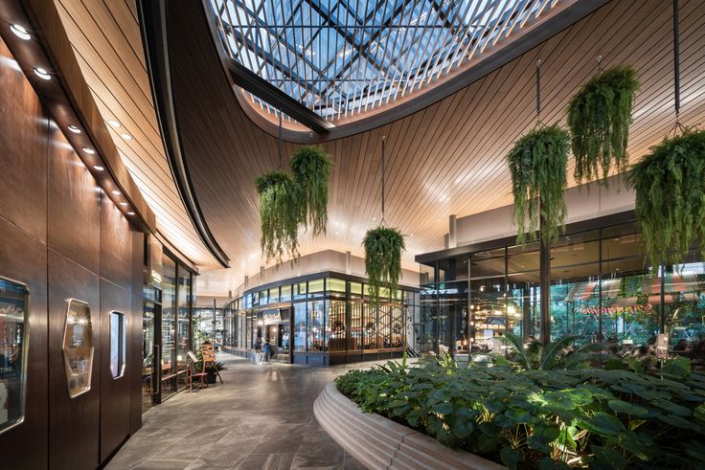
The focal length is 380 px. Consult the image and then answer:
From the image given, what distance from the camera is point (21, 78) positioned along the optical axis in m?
2.74

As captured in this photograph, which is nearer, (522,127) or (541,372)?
(541,372)

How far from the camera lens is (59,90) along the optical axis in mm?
2928

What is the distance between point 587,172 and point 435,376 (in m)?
2.88

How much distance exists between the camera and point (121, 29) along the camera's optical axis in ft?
10.0

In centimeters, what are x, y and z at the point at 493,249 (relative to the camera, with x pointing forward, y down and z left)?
(1179, 44, -434)

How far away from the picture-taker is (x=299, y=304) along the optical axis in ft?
60.9

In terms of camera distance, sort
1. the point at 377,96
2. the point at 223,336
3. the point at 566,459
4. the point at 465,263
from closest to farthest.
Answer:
the point at 566,459, the point at 377,96, the point at 465,263, the point at 223,336

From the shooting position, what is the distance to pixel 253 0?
203 inches

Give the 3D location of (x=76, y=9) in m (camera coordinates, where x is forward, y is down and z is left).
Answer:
(2.87, -1.69, 2.07)

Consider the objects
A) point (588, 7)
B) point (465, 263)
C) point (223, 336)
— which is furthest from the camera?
point (223, 336)

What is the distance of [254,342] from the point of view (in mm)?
22281

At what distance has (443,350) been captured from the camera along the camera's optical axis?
1282 cm

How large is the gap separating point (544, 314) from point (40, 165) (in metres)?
6.10

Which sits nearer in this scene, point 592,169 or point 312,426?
point 592,169

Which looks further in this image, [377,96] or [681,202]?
[377,96]

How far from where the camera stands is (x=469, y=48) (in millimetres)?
5934

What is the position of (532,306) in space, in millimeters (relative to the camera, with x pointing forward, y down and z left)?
(10820, 2026, -5065)

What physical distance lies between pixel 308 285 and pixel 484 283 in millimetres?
8855

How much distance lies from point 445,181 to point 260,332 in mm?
15945

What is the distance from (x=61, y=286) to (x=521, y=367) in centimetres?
592

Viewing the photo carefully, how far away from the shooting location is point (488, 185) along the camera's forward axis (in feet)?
32.5

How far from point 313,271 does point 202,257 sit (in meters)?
6.52
